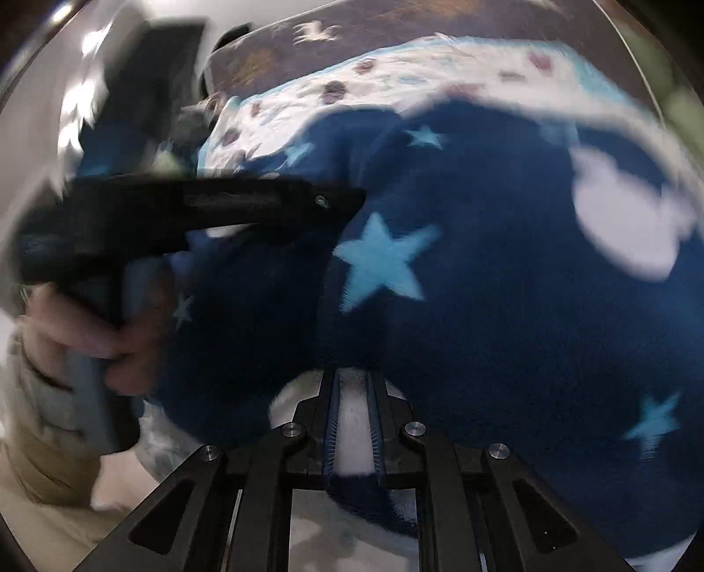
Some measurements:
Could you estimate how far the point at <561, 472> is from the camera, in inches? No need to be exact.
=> About 3 in.
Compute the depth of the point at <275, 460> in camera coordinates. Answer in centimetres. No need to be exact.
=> About 6 cm.
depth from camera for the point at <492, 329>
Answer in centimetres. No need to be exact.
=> About 10 cm.
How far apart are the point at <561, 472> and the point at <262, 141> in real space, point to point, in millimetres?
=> About 780 mm.
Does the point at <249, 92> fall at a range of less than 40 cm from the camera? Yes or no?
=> No.
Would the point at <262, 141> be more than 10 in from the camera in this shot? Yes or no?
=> Yes.
